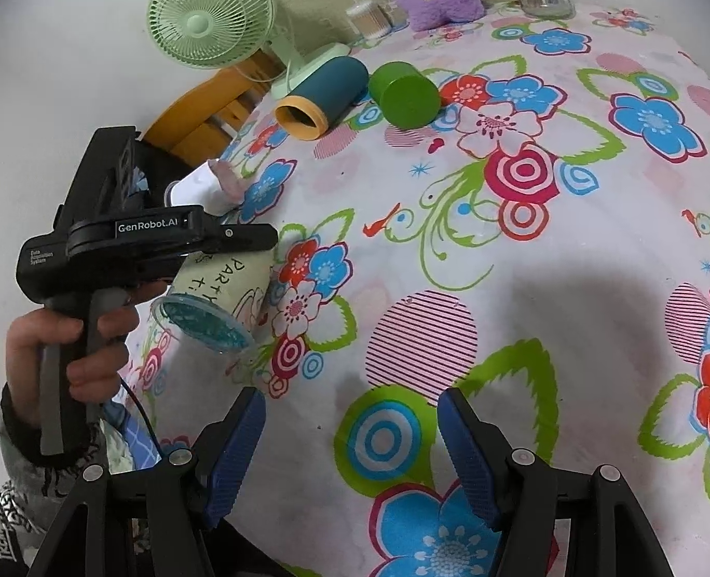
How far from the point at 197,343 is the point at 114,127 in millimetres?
196

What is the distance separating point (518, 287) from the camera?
0.461ft

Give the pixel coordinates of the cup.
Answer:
(218, 299)

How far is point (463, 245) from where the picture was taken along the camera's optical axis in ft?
0.550

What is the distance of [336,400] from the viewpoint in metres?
0.164

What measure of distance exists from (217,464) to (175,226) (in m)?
0.123

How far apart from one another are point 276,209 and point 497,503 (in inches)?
11.18

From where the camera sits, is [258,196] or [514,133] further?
[258,196]

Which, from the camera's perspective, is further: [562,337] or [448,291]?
[448,291]

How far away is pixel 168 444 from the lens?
0.223 meters

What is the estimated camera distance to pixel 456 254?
0.549ft

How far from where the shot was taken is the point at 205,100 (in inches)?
26.39

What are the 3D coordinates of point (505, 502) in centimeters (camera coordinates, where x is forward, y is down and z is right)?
(5.9, 5.1, 3.7)

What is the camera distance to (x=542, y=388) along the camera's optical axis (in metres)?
0.114

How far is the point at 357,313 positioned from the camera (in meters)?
0.184

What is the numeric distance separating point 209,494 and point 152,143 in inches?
46.35

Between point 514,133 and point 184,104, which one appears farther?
point 184,104

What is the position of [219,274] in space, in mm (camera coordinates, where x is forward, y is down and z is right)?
(177, -9, -79)
